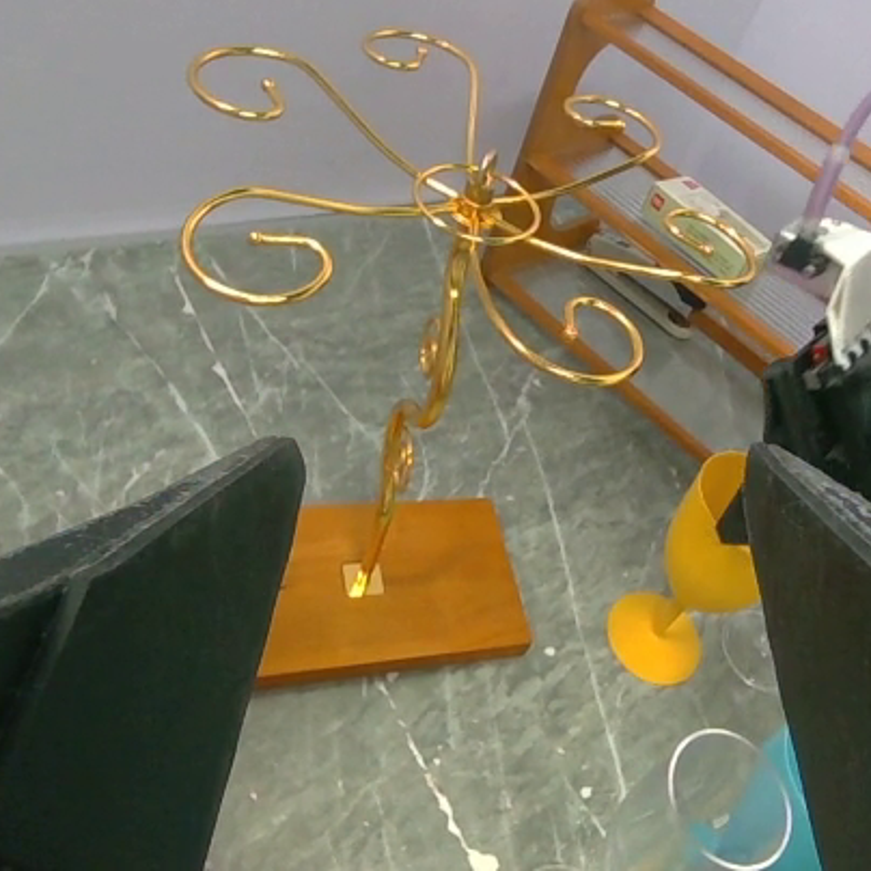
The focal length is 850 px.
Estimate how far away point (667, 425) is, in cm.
76.3
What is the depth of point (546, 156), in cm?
75.7
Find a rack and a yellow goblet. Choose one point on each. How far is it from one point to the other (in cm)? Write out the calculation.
Rack: pixel (751, 326), depth ≈ 67.2 cm
Yellow goblet: pixel (654, 639), depth ≈ 61.8 cm
Difference in the image plane ≈ 24.6 cm
Depth difference = 67.2 - 61.8 = 5.4 cm
Straight-line distance = √(difference in the image plane² + depth difference²) = √(24.6² + 5.4²) = 25.2 cm
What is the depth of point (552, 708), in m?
0.557
